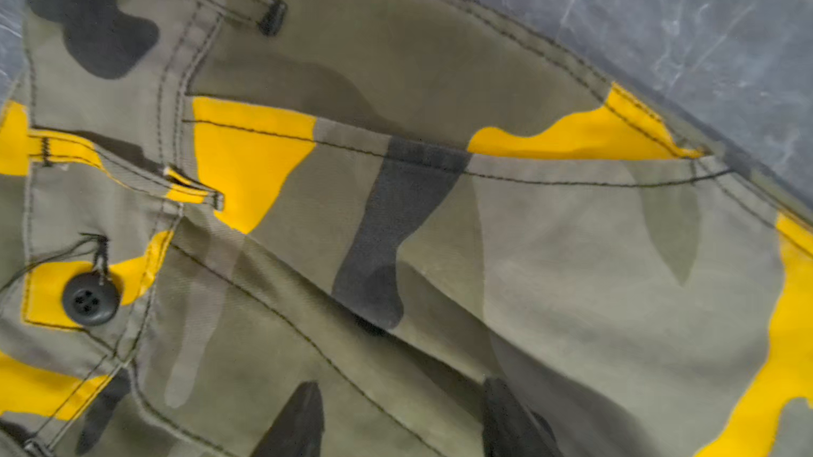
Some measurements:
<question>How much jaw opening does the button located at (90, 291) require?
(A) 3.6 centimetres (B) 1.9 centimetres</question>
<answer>B</answer>
